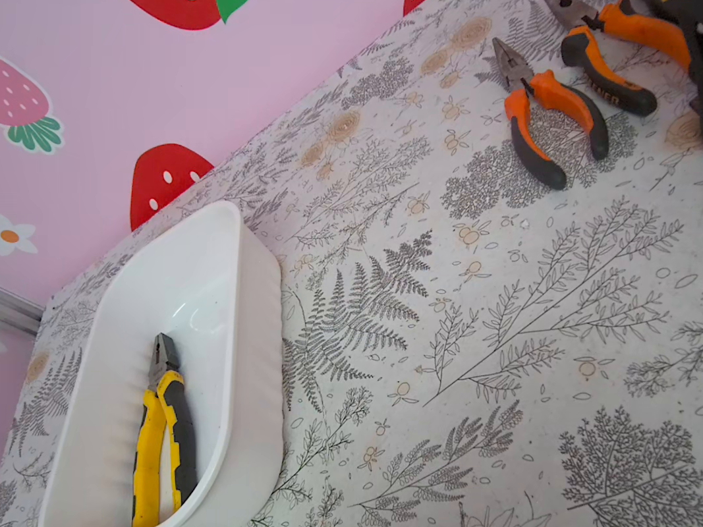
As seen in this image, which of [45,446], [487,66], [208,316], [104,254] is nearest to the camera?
[487,66]

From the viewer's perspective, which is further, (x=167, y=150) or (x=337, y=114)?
(x=167, y=150)

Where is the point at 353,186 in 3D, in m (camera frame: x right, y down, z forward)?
(0.004, -0.061, 0.396)

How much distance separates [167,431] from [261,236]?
7.08 inches

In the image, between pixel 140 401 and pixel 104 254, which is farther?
pixel 104 254

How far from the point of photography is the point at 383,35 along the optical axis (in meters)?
0.51

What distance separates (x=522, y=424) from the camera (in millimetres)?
208

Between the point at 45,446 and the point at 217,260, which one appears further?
the point at 45,446

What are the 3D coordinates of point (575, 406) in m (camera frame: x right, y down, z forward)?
(0.109, 0.065, 0.198)

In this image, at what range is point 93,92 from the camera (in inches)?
21.41

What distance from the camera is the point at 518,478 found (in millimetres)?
197

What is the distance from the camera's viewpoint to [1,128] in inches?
21.78

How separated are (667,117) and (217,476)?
314mm

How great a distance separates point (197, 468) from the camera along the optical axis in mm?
322

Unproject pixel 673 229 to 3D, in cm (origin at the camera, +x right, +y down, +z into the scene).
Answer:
(16.6, -1.6, 21.2)

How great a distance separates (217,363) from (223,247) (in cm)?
9.5

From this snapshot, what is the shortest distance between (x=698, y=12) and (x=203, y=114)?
1.695 feet

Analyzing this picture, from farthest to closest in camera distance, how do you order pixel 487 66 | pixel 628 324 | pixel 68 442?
pixel 487 66, pixel 68 442, pixel 628 324

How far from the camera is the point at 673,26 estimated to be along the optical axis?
26.8 centimetres

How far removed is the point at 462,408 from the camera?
232 millimetres

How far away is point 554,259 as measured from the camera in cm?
24.4

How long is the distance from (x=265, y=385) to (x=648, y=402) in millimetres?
220

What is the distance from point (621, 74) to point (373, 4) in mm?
321
